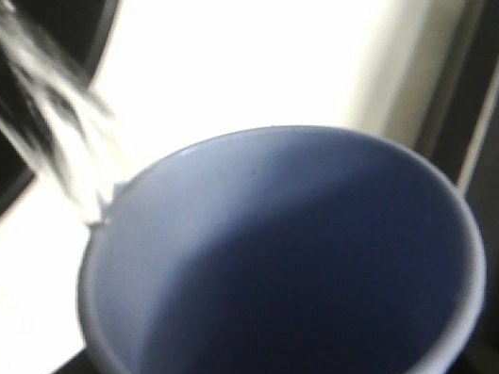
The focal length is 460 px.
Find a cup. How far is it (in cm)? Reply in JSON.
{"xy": [282, 283], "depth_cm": 13.8}
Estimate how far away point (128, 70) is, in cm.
36.2
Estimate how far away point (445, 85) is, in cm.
36.2
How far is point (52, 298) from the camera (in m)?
0.334
